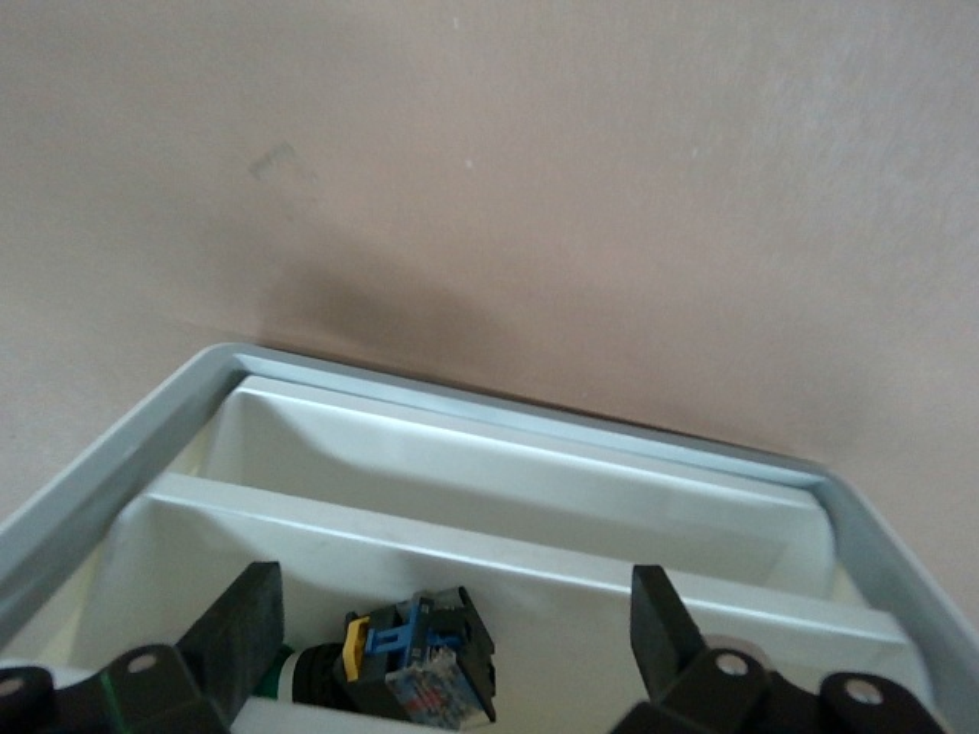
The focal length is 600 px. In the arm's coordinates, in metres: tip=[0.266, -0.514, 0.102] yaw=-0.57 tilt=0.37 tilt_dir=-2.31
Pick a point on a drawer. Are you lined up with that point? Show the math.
Drawer: at (505, 457)
Spot straight below the gripper: (464, 551)
Gap right in the picture: about 0.010 m
Gap up in the picture: about -0.009 m (as if seen from straight overhead; perspective puts the point's pixel above the landing spot)
Picture right, in the arm's axes = (cos(yaw), sin(yaw)) = (cos(-0.57), sin(-0.57)) = (0.842, -0.540)
Picture up, in the arm's axes = (-sin(yaw), cos(yaw)) = (0.540, 0.842)
Move = gap right * picture right + gap up * picture up = 0.010 * (0.842, -0.540) + (-0.009) * (0.540, 0.842) = (0.004, -0.013) m
New position = tip + move = (0.266, -0.514) + (0.004, -0.013) = (0.270, -0.527) m
Length of the move = sqrt(0.004^2 + (-0.013)^2) = 0.014 m
Lined up (within 0.02 m)? 0.014 < 0.02, so yes
